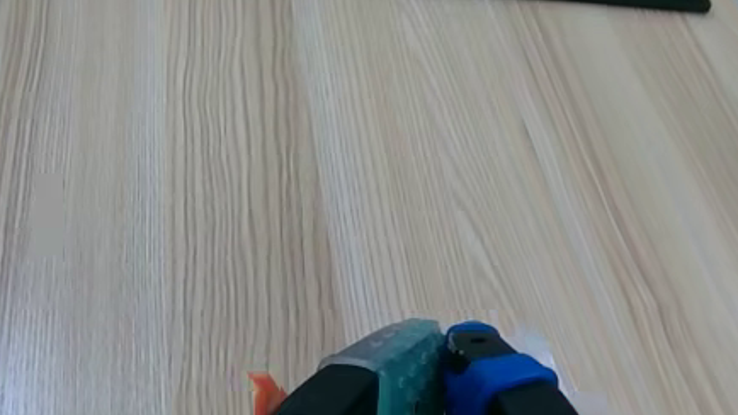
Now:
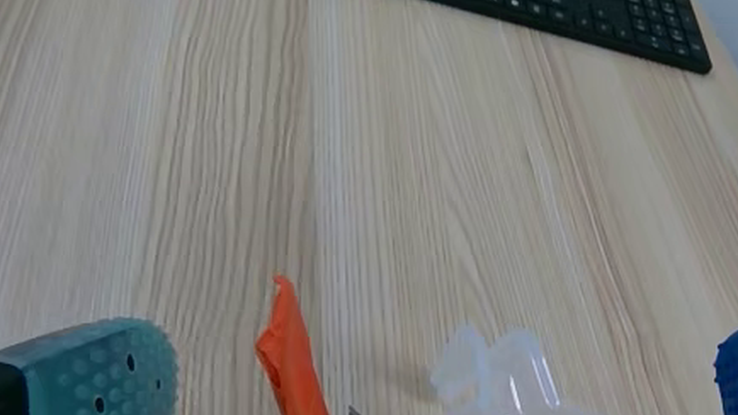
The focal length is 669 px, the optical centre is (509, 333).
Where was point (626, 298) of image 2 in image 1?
[642, 268]
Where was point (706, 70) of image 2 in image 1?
[706, 9]
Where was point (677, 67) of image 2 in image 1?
[675, 10]
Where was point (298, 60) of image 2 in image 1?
[290, 77]
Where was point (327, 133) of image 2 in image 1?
[328, 148]
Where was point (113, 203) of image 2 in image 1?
[137, 254]
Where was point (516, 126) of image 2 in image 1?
[513, 107]
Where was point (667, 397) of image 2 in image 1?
[692, 363]
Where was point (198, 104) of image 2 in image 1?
[201, 141]
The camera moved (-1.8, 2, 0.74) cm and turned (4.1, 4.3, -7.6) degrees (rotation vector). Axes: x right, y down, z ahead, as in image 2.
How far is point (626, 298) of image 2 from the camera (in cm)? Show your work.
Match in image 1: (642, 268)
Lens distortion: small
With the camera's turn undone = (642, 268) rotated by (-4.1, -4.3, 7.6) degrees = (594, 331)
Disparity in y = 331 - 298 = 33 px
Pixels from centre = 331 - 333 = -2 px
Depth = (focal length * move down - pixels from centre * move ahead) / disparity = (669 * 2 - (-2) * 0.74) / 33 = (1338 - (-1.48)) / 33 = 1339.48 / 33 = 40.6 cm
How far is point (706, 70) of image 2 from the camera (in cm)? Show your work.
Match in image 1: (706, 9)
Lens distortion: small
With the camera's turn undone = (706, 9) rotated by (-4.1, -4.3, 7.6) degrees = (683, 96)
Disparity in y = 96 - 70 = 26 px
Pixels from centre = 96 - 333 = -237 px
Depth = (focal length * move down - pixels from centre * move ahead) / disparity = (669 * 2 - (-237) * 0.74) / 26 = (1338 - (-175.38)) / 26 = 1513.38 / 26 = 58.2 cm
